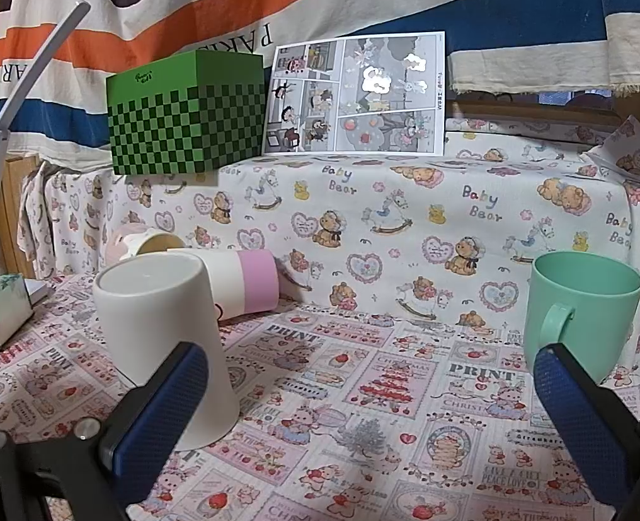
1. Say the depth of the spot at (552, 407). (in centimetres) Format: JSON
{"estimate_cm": 8.5}
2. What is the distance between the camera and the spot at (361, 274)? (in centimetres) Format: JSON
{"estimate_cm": 38.1}
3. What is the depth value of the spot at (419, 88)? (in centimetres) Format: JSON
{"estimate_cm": 40.3}
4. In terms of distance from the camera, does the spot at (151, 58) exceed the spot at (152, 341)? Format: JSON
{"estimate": true}
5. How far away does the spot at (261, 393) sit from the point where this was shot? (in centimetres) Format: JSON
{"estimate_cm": 27.9}
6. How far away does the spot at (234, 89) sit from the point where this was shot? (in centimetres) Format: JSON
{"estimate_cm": 41.1}
